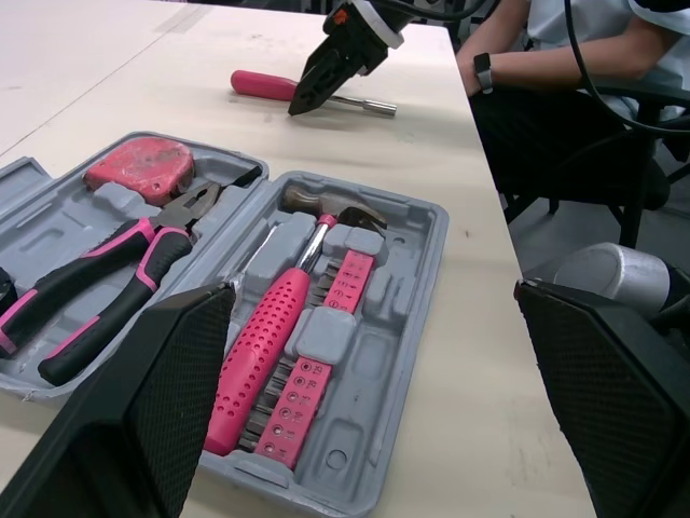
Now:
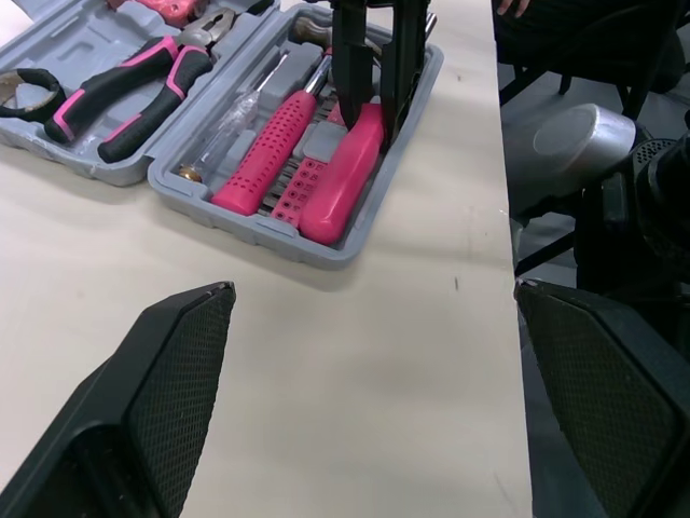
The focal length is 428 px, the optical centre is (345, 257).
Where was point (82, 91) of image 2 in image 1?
[34, 291]
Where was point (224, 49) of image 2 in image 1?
[207, 226]
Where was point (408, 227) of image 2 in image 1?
[436, 438]
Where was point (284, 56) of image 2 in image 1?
[273, 229]
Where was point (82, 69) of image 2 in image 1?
[43, 263]
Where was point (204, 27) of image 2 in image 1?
[186, 204]
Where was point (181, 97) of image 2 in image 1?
[152, 289]
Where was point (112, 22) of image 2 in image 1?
[89, 204]
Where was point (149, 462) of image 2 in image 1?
on the gripper
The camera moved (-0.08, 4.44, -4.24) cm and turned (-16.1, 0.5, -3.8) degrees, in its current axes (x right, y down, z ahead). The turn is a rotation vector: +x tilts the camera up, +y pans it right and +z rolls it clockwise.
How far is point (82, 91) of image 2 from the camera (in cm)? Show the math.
Same point in image 1: (34, 291)
Lens distortion: small
Corrected for the turn = (34, 291) rotated by (16.1, -0.5, 3.8) degrees = (23, 148)
Disparity in x = 23 - 82 = -59 px
Pixels from centre = 23 - 345 = -322 px
Depth = (focal length * move right - pixels from centre * move ahead) / disparity = (428 * (-0.08) - (-322) * (-4.24)) / (-59) = (-34.24 - 1365.28) / (-59) = -1399.52 / (-59) = 23.7 cm
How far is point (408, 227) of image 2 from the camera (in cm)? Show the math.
Same point in image 1: (436, 438)
Lens distortion: small
Corrected for the turn = (436, 438) rotated by (16.1, -0.5, 3.8) degrees = (418, 313)
Disparity in y = 313 - 227 = 86 px
Pixels from centre = 313 - 257 = 56 px
Depth = (focal length * move down - pixels from centre * move ahead) / disparity = (428 * 4.44 - 56 * (-4.24)) / 86 = (1900.32 - (-237.44)) / 86 = 2137.76 / 86 = 24.9 cm
